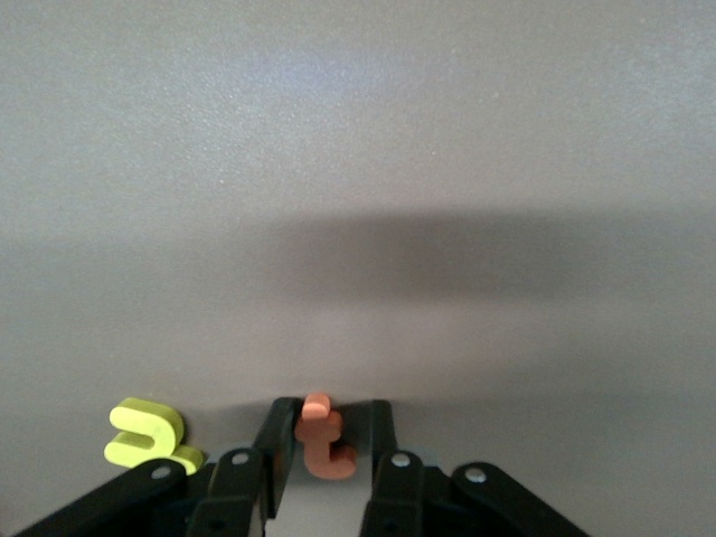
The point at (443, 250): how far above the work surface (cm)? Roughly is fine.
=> 0 cm
